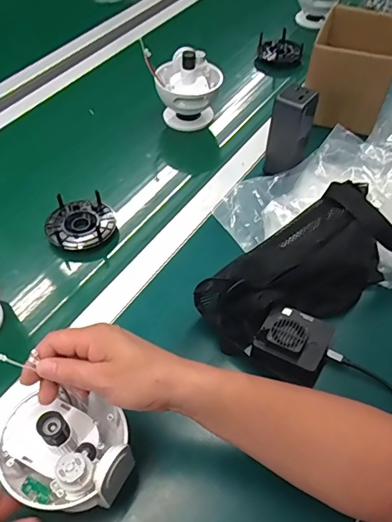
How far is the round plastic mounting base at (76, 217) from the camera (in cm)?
64.7
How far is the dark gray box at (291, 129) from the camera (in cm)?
66.3
